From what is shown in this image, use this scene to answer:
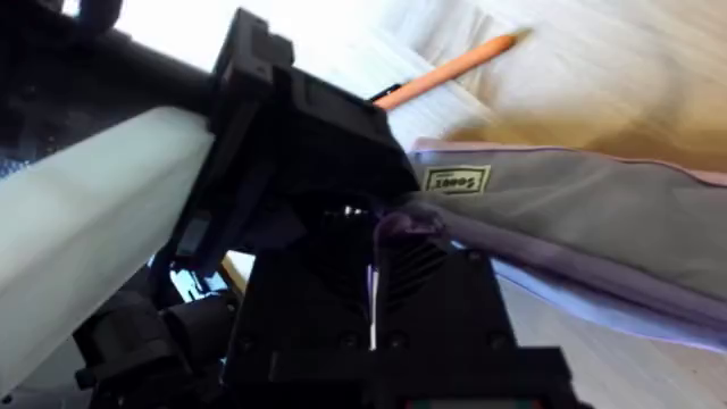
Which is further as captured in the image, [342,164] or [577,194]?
[577,194]

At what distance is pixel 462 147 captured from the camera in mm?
249

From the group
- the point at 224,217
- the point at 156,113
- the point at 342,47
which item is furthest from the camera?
the point at 342,47

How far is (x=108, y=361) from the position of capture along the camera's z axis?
0.295 m

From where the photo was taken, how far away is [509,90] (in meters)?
0.265

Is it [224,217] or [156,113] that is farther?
[224,217]

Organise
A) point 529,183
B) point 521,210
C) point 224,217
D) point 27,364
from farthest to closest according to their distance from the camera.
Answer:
point 529,183
point 521,210
point 224,217
point 27,364

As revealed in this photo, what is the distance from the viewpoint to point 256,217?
178 mm

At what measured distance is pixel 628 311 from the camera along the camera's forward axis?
14.9 cm

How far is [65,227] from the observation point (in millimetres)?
86

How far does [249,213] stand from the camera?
0.165m

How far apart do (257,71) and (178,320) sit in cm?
31.5

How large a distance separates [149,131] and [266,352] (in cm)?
7.4

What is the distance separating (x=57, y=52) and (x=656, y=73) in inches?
10.49

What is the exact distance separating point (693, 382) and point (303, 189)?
0.228m

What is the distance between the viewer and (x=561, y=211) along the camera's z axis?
19.0cm

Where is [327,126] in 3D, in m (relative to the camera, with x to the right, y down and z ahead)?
(-0.016, -0.027, 0.158)

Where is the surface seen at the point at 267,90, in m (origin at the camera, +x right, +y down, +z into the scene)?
(-0.033, -0.035, 0.134)

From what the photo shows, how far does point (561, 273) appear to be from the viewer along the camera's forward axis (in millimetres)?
177

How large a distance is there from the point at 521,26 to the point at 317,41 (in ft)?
0.555

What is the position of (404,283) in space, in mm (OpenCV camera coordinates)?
(13, 31, 149)

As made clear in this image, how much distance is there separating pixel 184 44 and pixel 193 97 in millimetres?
369
